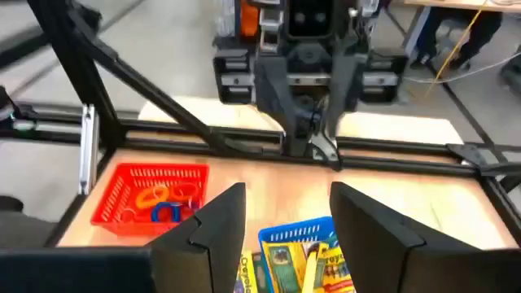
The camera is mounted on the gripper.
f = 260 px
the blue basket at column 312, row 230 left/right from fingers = Right: 2.4 inches
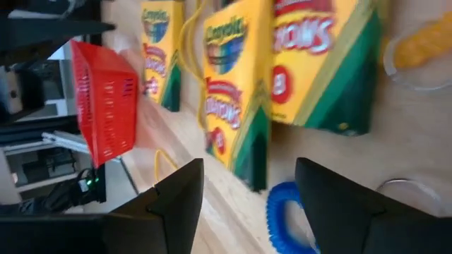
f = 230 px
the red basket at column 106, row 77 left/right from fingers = Left: 6.0 inches
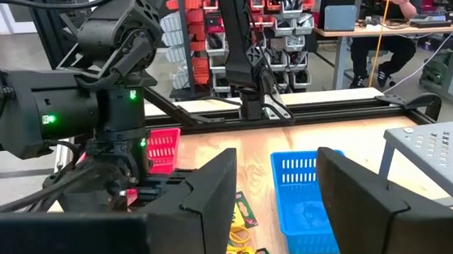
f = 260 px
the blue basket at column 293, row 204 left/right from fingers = Right: 2.1 inches
